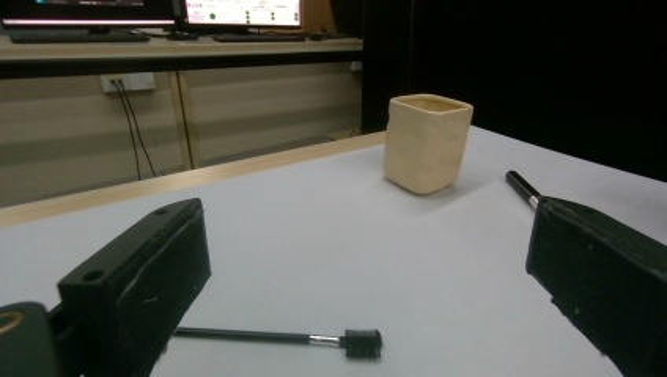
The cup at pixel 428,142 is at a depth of 39.3 cm.
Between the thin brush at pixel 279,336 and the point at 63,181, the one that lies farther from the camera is the point at 63,181.
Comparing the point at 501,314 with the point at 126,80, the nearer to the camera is the point at 501,314.
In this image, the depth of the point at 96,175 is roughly 130.9 cm.
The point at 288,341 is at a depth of 23.6 cm.
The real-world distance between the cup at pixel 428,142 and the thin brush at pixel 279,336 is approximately 26.6 cm.
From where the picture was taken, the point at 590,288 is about 7.1 cm away.
